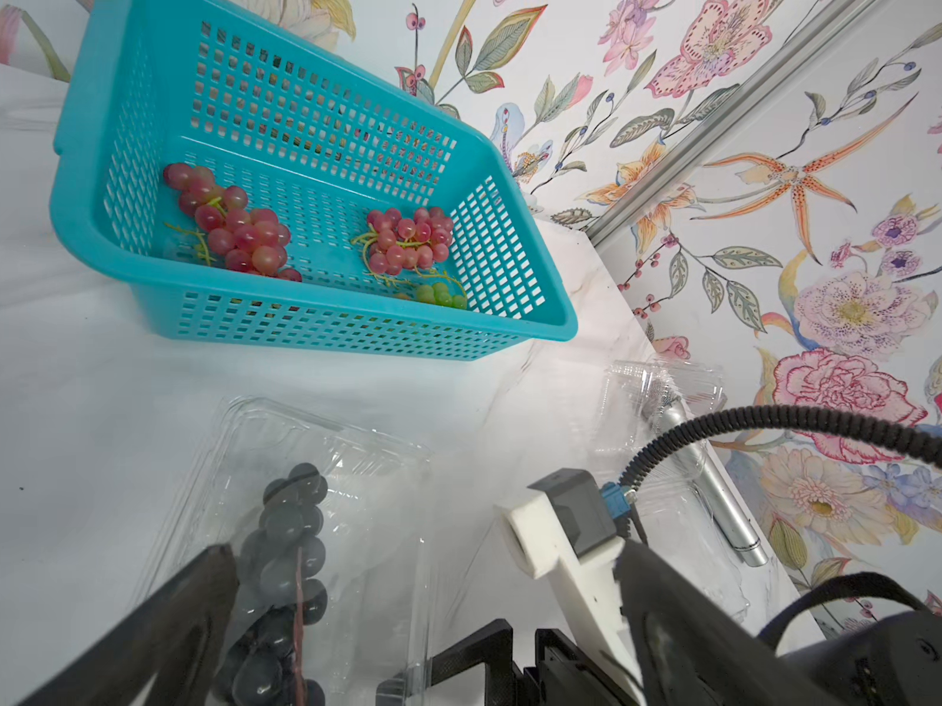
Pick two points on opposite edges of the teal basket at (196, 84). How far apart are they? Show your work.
Real span ≈ 36.1 cm
Edge pixels: (60, 158), (519, 193)
Span in pixels = √((519 - 60)² + (193 - 158)²) = 460 px
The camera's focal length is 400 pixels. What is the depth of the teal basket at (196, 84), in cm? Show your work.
Depth = focal length · real span / span in pixels = 400 · 36.1 / 460 = 31.4 cm
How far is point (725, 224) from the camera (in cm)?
64.7
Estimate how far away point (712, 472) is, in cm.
50.2
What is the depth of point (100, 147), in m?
0.185
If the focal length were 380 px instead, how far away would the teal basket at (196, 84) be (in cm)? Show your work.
Depth = focal length · real span / span in pixels = 380 · 36.1 / 460 = 29.8 cm
